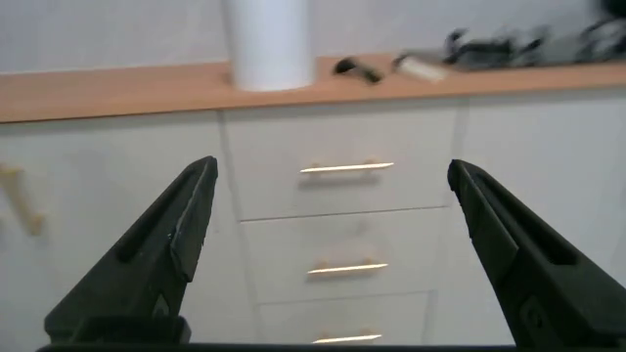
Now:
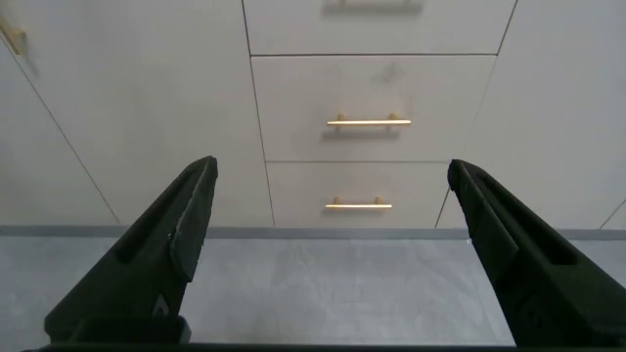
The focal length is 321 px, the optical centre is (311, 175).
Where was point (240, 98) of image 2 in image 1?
[226, 258]
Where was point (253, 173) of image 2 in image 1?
[239, 320]
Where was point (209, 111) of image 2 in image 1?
[198, 271]
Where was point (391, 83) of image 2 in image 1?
[360, 237]
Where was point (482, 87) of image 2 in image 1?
[438, 233]
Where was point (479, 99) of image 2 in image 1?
[438, 242]
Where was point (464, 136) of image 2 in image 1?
[431, 271]
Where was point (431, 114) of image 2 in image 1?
[399, 257]
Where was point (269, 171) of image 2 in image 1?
[255, 317]
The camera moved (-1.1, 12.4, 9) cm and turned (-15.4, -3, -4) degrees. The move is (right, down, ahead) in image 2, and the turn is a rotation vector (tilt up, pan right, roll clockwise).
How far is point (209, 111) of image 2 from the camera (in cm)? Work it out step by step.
Match in image 1: (198, 271)
Lens distortion: small
Corrected for the turn = (198, 271) rotated by (15.4, 3, 4) degrees = (217, 174)
Disparity in y = 174 - 111 = 63 px
Pixels from centre = 174 - 175 = -1 px
Depth = (focal length * move down - pixels from centre * move ahead) / disparity = (321 * 12.4 - (-1) * 9) / 63 = (3980.4 - (-9)) / 63 = 3989.4 / 63 = 63.3 cm
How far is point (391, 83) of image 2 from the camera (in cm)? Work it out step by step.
Match in image 1: (360, 237)
Lens distortion: small
Corrected for the turn = (360, 237) rotated by (15.4, 3, 4) degrees = (375, 154)
Disparity in y = 154 - 83 = 71 px
Pixels from centre = 154 - 175 = -21 px
Depth = (focal length * move down - pixels from centre * move ahead) / disparity = (321 * 12.4 - (-21) * 9) / 71 = (3980.4 - (-189)) / 71 = 4169.4 / 71 = 58.7 cm
